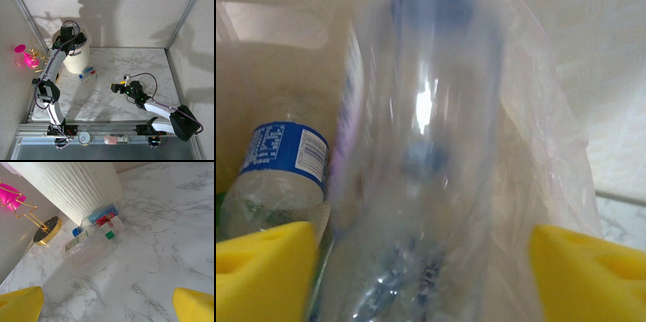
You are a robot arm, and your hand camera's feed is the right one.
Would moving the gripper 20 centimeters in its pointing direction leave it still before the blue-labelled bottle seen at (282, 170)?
No
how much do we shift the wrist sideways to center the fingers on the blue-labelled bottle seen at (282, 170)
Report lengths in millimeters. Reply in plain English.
The off-center distance of the blue-labelled bottle seen at (282, 170) from the gripper centerline is 91 millimeters left.
